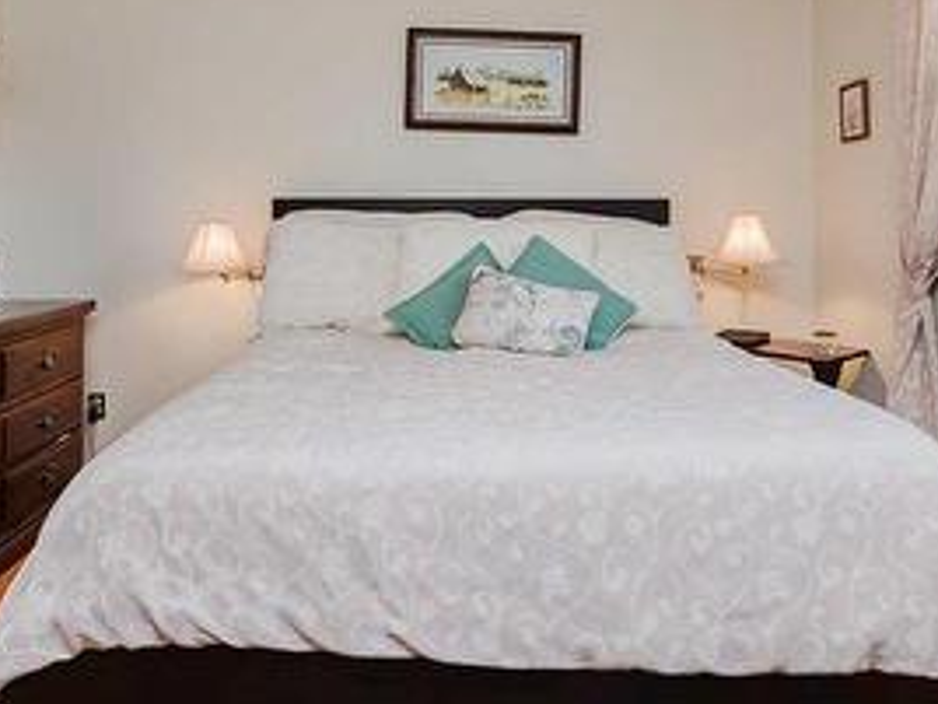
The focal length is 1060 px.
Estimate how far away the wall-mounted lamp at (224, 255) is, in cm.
401.2
